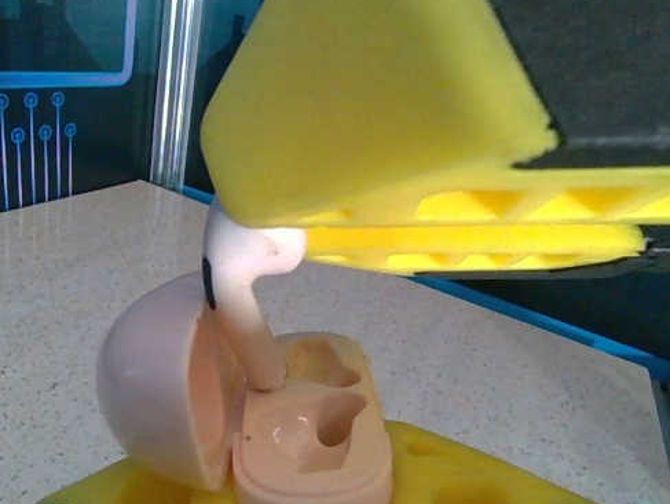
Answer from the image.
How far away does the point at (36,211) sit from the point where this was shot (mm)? About 618 mm
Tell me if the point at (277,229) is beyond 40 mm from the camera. Yes
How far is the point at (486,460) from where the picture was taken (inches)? About 2.8 in
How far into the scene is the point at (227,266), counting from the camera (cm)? About 6.7 cm
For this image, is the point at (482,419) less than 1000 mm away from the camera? Yes
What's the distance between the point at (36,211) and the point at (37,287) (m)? About 0.187 m
